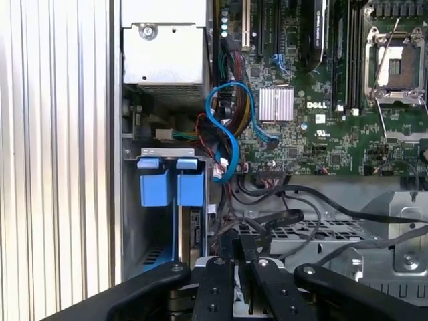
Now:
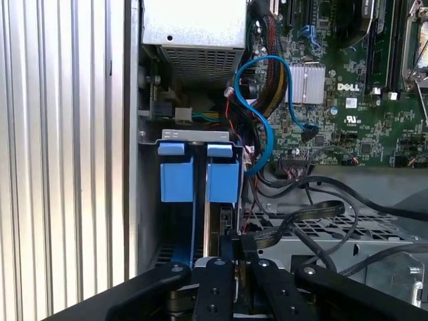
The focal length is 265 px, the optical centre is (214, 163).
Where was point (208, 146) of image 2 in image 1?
[178, 160]
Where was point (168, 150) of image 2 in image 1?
[145, 165]
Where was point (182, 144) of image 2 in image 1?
[157, 160]
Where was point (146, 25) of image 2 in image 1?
[126, 69]
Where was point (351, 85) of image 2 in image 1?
[319, 103]
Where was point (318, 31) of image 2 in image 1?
[287, 58]
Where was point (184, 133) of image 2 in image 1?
[159, 150]
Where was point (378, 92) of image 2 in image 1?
[341, 109]
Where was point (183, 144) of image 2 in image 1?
[158, 159]
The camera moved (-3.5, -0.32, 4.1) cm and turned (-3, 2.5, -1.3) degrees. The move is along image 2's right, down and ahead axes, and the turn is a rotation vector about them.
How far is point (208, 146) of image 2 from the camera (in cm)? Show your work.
In image 1: (178, 160)
Lens distortion: small
Corrected for the turn = (178, 160) rotated by (3, -2.5, 1.3) degrees = (166, 145)
Shift in x = 166 - 208 = -42 px
Pixels from centre = 166 - 214 = -48 px
Depth = (focal length * move right - pixels from centre * move ahead) / shift = (265 * (-3.5) - (-48) * 4.1) / (-42) = (-927.5 - (-196.8)) / (-42) = -730.7 / (-42) = 17.4 cm
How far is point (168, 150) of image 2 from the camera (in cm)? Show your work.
In image 1: (145, 165)
Lens distortion: small
Corrected for the turn = (145, 165) rotated by (3, -2.5, 1.3) degrees = (133, 149)
Shift in x = 133 - 168 = -35 px
Pixels from centre = 133 - 214 = -81 px
Depth = (focal length * move right - pixels from centre * move ahead) / shift = (265 * (-3.5) - (-81) * 4.1) / (-35) = (-927.5 - (-332.1)) / (-35) = -595.4 / (-35) = 17.0 cm
